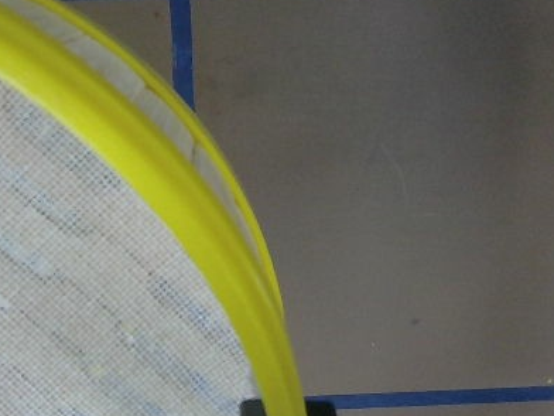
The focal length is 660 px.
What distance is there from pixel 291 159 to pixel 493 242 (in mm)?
121

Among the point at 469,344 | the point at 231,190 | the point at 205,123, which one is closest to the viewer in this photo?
the point at 231,190

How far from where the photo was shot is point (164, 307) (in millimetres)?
145

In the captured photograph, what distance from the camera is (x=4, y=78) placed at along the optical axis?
0.304 ft

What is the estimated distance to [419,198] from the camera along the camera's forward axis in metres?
0.355

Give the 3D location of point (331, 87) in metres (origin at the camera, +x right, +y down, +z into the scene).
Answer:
(0.027, -0.061, 0.332)

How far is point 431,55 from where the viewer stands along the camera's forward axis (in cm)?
33.1

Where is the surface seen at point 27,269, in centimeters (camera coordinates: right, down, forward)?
(-5.7, 1.4, 14.8)

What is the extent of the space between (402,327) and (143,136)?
305 mm

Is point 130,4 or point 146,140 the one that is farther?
point 130,4

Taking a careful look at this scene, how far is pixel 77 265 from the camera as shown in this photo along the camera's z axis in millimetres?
145

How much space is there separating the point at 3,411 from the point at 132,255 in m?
0.056

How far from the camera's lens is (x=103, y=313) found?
149mm

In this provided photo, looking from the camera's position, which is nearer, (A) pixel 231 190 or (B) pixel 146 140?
(B) pixel 146 140

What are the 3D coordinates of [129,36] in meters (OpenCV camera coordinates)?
(-0.072, -0.084, 0.317)

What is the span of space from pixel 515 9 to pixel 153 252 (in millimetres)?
257

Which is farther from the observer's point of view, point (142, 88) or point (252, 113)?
point (252, 113)

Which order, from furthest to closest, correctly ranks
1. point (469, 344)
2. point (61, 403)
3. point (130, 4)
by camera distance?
point (469, 344), point (130, 4), point (61, 403)

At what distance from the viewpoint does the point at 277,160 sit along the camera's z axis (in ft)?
1.125

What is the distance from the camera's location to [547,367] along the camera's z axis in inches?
15.53

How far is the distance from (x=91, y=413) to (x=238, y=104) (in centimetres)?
20.4

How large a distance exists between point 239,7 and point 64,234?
20.4cm

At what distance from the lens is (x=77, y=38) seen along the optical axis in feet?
0.338
